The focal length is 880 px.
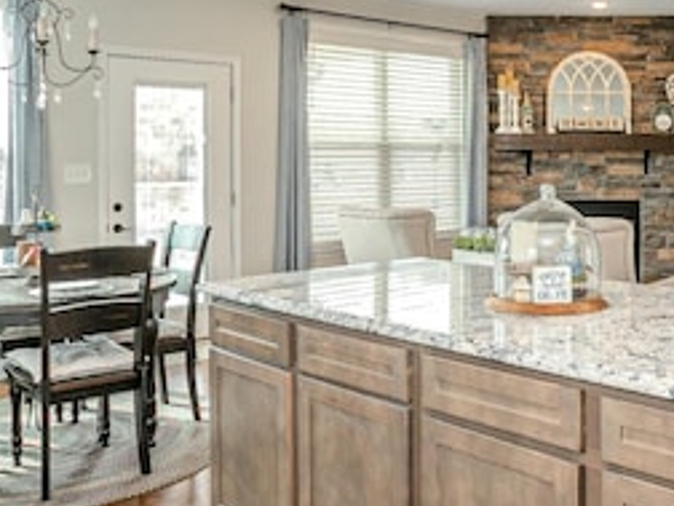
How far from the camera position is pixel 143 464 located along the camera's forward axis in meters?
4.05

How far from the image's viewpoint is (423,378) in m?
2.26

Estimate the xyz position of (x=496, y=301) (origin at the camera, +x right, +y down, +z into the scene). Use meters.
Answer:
(0.45, 0.13, 2.47)

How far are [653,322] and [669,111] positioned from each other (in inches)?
252

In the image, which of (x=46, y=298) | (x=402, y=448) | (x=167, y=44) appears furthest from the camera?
(x=167, y=44)

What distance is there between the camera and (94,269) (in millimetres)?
3668

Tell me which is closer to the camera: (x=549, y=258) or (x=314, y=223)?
(x=549, y=258)

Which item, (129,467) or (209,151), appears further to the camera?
(209,151)

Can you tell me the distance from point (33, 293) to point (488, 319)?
2.34 meters

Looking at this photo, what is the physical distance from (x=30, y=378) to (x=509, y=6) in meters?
5.28

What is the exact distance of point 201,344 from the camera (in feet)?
21.0

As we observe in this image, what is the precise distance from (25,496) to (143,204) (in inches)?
109

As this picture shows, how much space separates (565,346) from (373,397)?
634 mm

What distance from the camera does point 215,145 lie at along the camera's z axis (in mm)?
6535

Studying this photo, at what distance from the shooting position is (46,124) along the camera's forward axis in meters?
5.79

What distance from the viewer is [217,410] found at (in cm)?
317

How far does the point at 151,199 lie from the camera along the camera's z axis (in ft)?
20.8

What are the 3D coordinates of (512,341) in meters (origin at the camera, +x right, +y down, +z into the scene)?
(0.41, 0.20, 2.05)

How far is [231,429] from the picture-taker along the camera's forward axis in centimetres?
310

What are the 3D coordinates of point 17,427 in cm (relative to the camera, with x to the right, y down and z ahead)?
(-130, 71, 412)

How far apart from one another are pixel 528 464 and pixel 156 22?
4.97 m

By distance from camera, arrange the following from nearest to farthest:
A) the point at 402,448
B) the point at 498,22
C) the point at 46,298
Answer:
the point at 402,448 → the point at 46,298 → the point at 498,22

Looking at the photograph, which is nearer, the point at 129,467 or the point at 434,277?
the point at 434,277
